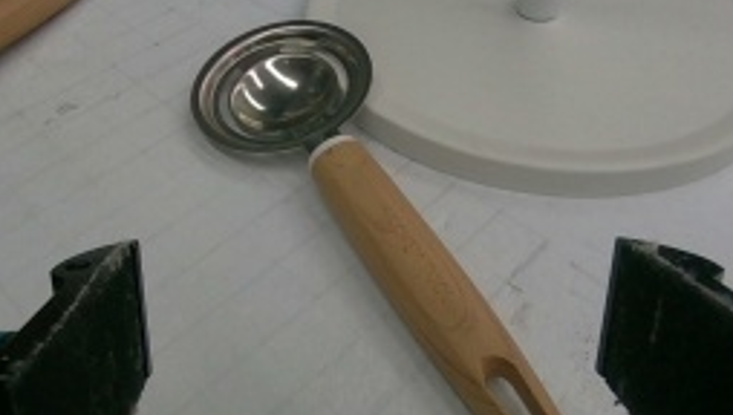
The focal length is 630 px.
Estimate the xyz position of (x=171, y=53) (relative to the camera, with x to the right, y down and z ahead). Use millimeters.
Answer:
(-90, -71, 286)

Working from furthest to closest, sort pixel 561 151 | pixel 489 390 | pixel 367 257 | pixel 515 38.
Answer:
pixel 515 38 > pixel 561 151 > pixel 367 257 > pixel 489 390

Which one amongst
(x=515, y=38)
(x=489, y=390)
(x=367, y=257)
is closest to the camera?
(x=489, y=390)

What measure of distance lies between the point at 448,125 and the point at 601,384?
107 millimetres

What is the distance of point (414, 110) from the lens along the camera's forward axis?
9.71 inches

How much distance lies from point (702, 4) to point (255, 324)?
0.823 ft

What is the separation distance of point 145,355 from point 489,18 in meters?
0.237

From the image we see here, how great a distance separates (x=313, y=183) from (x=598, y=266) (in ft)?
0.334

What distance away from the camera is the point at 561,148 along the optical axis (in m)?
0.233

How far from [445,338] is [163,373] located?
8.2 cm

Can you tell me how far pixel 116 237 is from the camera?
211 millimetres

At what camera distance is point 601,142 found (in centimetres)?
23.6

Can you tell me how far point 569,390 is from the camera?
0.591ft

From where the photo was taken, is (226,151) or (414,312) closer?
(414,312)

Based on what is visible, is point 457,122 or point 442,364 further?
point 457,122

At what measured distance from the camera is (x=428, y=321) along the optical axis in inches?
7.06

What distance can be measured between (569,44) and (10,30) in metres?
0.245

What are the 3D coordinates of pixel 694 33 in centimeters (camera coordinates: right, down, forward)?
(13.9, -7.4, 28.6)

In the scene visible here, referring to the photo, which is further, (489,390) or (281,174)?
(281,174)

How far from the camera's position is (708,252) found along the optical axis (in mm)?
218

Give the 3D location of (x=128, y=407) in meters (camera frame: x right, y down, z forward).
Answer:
(-0.036, 0.030, 0.089)

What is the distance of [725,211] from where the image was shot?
0.230 meters

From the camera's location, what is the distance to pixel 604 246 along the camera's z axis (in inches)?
8.55
